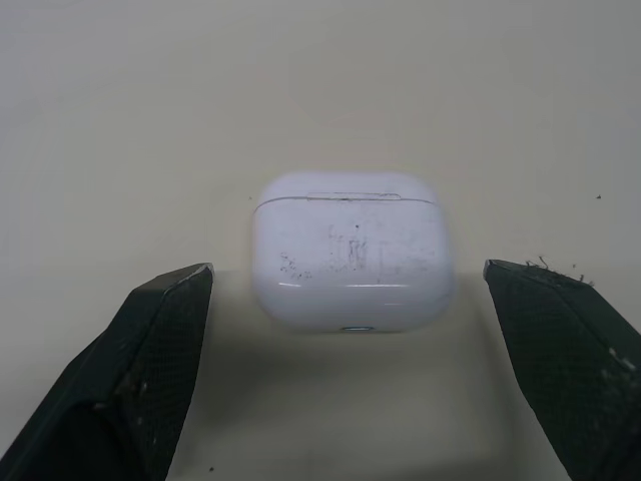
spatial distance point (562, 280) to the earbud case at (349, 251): 1.8in
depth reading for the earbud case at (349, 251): 3.6in
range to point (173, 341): 2.9in
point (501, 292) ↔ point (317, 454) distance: 2.2in
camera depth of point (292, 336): 4.0in
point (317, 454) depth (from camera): 3.4in
